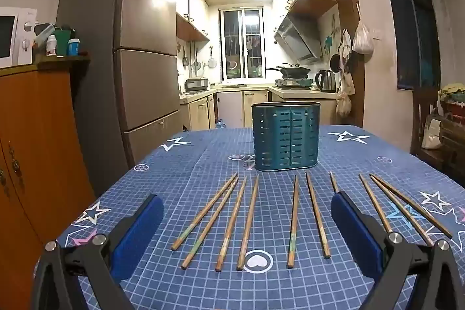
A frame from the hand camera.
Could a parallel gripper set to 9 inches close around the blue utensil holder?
yes
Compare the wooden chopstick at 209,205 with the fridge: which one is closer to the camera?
wooden chopstick
